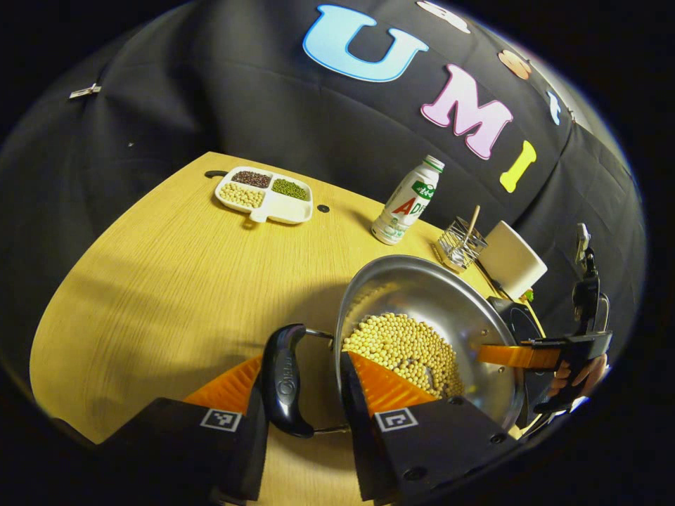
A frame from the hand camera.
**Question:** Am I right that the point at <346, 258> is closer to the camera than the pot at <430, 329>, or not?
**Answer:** No.

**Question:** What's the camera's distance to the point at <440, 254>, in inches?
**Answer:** 20.1 in.

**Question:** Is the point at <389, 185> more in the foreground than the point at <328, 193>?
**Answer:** No.

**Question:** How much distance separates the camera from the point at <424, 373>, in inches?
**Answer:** 8.5 in.

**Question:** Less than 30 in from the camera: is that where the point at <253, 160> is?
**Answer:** Yes.

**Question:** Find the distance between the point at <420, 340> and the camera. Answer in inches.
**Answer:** 10.1 in.

